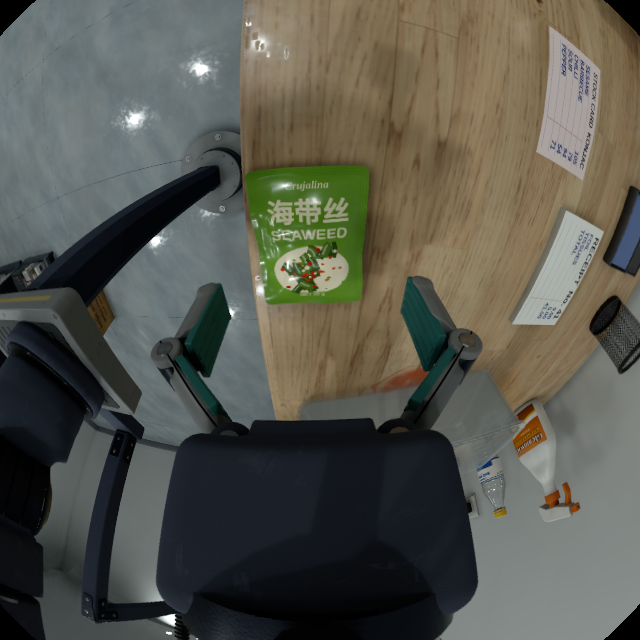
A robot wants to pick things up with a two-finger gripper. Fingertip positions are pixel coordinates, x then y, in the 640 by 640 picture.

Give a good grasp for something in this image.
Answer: [[249, 244], [371, 239]]

